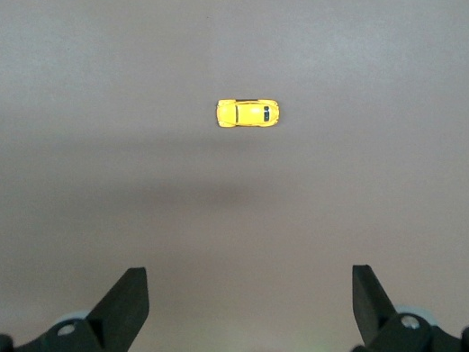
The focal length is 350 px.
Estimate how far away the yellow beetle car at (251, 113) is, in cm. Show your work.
Actual span ~ 10.3 cm
Edge pixels: (216, 113), (278, 113)
Span in the image = 278 - 216 = 62 px
Depth = focal length * actual span / span in the image = 350 * 10.3 / 62 = 58.1 cm
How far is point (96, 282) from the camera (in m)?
0.667
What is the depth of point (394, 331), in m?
0.102
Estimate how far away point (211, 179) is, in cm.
62.9
